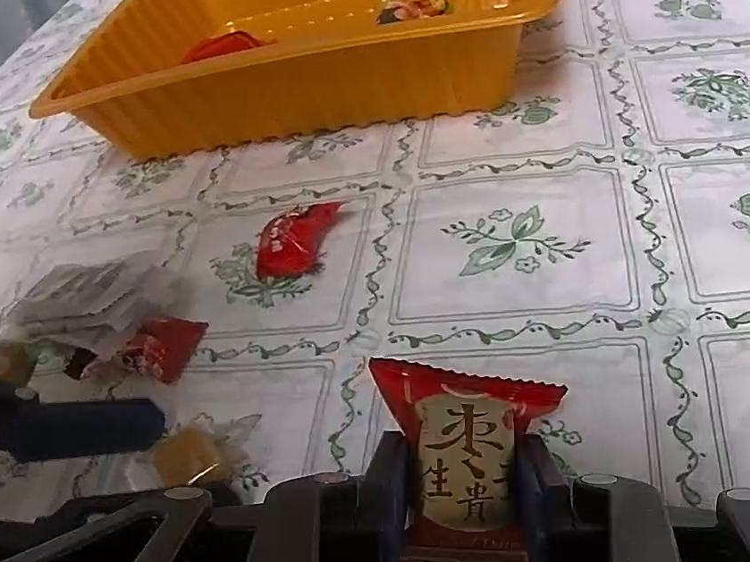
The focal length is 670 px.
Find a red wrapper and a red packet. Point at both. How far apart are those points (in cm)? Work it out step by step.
Red wrapper: pixel (291, 239), depth ~ 24.8 cm
Red packet: pixel (465, 553), depth ~ 12.6 cm
Gap across the image ~ 9.7 cm
Depth gap = 24.8 - 12.6 = 12.2 cm
Straight-line distance = sqrt(gap across the image**2 + depth gap**2) = sqrt(9.7**2 + 12.2**2) = 15.6 cm
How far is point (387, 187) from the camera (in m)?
0.28
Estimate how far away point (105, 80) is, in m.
0.34
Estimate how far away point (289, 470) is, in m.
0.20
